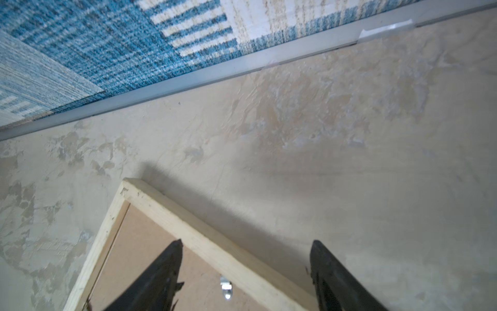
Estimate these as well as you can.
Question: Is the wooden bar at (215, 248) within 26 millimeters of the gripper's line of approach? Return a boolean.
Answer: false

Question: Depth to the wooden bar at (215, 248), please. Use millimetres.
Answer: The range from the camera to the wooden bar at (215, 248) is 131 millimeters.

